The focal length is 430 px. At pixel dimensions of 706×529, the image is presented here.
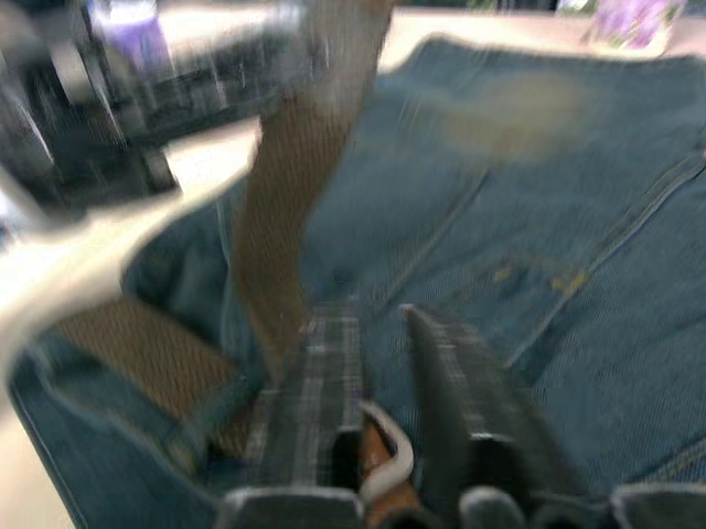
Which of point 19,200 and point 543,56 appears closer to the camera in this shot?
point 19,200

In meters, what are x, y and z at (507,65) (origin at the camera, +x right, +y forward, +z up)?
(0.145, 0.401, 0.190)

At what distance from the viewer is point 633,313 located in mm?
185

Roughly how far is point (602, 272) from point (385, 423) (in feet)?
0.421

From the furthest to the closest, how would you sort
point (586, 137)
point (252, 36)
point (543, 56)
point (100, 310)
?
point (543, 56) → point (586, 137) → point (100, 310) → point (252, 36)

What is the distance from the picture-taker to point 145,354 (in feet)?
0.559

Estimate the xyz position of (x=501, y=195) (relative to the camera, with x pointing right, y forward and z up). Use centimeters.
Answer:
(8.8, 25.8, 4.3)

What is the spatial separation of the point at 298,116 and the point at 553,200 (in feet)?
0.561

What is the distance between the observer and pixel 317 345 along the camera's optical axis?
7.4cm

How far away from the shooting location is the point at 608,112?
0.309 meters

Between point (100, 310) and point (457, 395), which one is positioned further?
point (100, 310)

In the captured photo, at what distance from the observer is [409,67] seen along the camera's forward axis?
42.0 cm

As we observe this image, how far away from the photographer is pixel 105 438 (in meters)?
0.150

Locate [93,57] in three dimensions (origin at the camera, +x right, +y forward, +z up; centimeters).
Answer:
(-8.0, 13.0, 6.5)

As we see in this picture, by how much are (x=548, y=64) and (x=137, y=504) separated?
1.448ft

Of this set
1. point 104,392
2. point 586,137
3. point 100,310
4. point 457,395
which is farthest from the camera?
point 586,137

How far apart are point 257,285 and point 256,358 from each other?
0.030m

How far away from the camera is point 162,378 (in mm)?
163

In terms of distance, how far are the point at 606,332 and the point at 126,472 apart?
0.193 meters

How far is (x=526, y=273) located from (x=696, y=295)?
0.236 ft

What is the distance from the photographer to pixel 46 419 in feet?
0.497

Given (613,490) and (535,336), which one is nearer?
(613,490)

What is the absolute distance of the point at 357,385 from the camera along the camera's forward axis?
6.4 cm
